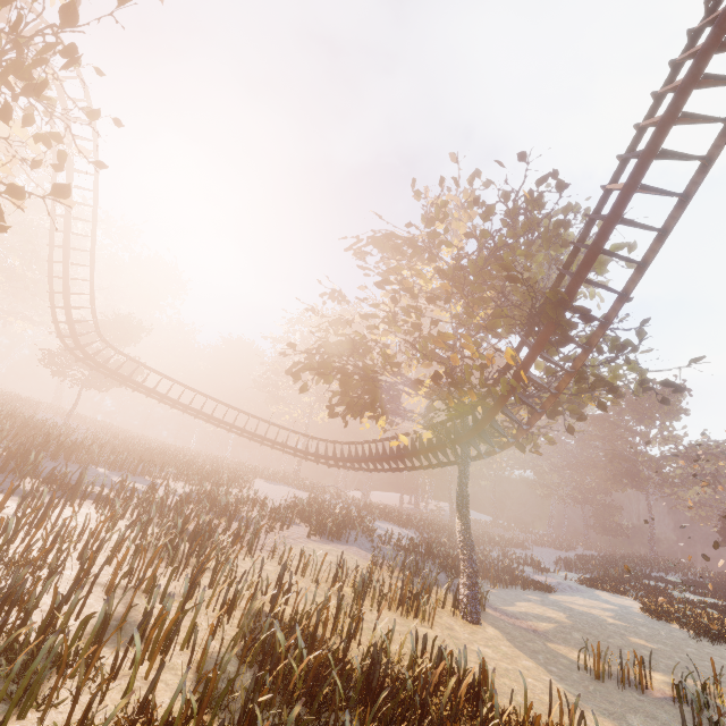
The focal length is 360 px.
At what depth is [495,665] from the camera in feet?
35.7

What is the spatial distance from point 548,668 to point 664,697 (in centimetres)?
338

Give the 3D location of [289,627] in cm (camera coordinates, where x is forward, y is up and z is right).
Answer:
(879, -641, -177)

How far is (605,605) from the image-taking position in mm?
22031

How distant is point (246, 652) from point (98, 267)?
72.5m

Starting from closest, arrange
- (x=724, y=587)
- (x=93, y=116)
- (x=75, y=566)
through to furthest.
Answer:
(x=93, y=116) < (x=75, y=566) < (x=724, y=587)

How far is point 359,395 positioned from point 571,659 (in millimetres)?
12281

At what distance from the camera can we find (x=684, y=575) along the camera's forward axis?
40.5 meters

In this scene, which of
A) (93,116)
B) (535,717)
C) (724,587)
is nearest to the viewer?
(93,116)

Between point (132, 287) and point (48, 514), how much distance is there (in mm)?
64371

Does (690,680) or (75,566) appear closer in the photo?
(75,566)

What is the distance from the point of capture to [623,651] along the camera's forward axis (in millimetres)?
14602

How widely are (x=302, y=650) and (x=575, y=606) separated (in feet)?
69.4

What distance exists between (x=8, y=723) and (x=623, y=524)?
75901 millimetres

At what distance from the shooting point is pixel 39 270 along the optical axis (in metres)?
35.4

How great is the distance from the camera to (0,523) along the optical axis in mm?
7688

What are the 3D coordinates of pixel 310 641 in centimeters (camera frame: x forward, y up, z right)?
(804, -617, -117)

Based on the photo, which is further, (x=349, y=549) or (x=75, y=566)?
(x=349, y=549)

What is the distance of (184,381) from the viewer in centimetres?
7988

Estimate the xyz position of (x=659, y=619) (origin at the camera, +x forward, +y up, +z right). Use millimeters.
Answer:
(19734, -13968, 16127)

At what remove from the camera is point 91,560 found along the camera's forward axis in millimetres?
7750

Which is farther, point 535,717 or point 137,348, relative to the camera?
point 137,348

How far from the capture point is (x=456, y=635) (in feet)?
40.5
